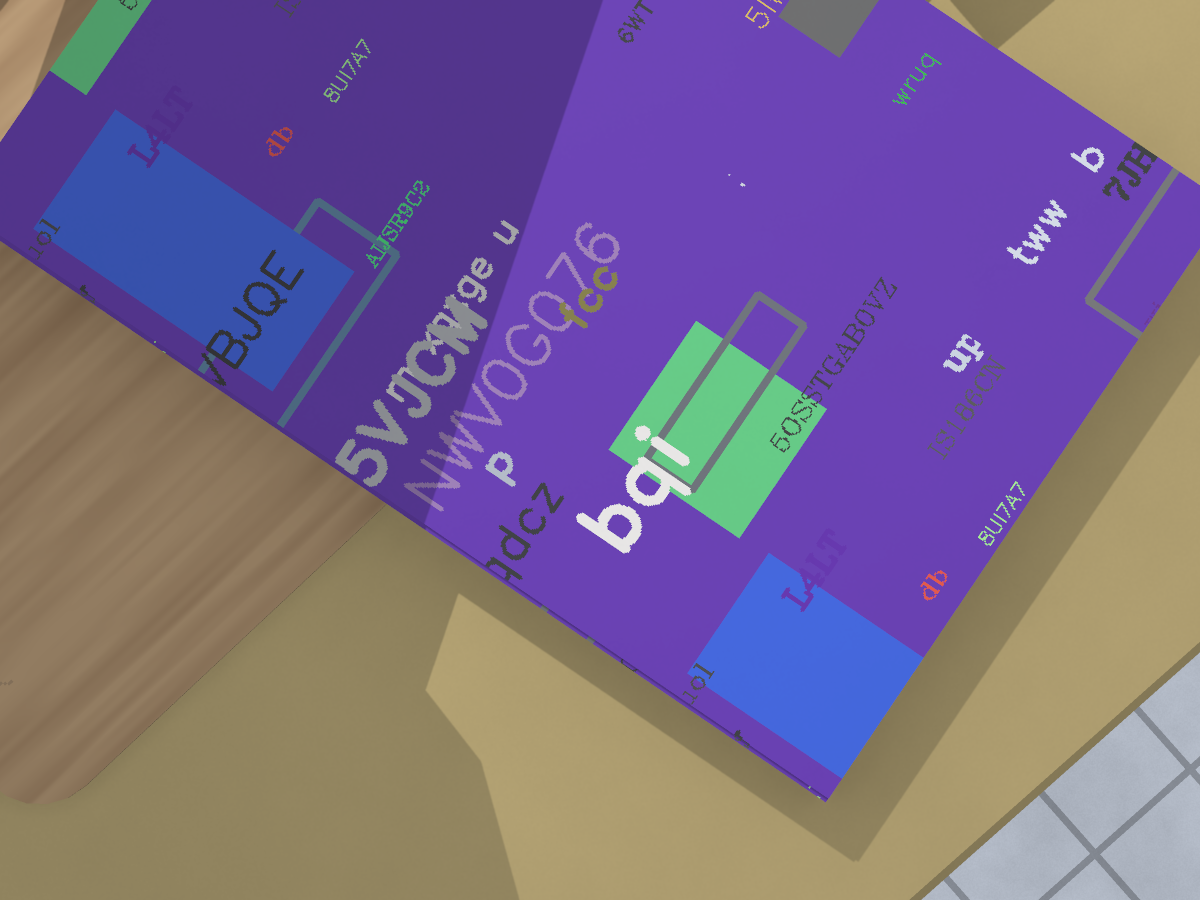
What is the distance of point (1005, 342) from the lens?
31.70 inches

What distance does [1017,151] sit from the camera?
807 mm

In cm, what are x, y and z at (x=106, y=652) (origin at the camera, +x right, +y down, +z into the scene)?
(-10.9, 4.5, 82.0)

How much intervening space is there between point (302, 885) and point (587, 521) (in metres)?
0.103

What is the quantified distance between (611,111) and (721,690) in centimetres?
12.8

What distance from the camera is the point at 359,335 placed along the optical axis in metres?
0.805

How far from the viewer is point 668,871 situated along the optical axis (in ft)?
2.687

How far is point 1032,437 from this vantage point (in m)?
0.804

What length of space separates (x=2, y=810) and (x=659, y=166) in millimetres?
203

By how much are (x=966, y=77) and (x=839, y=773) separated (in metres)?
0.154

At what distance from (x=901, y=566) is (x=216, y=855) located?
0.164m

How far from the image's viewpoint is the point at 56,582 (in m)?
0.821

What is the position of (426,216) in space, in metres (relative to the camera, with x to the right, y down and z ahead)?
(-0.038, -0.051, 0.806)

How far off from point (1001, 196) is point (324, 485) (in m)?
0.162

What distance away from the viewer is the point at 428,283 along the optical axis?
806 mm

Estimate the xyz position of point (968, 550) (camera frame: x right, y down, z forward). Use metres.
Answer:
(0.080, 0.022, 0.803)

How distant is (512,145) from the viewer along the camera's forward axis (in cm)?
80.7

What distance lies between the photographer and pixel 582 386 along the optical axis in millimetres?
805
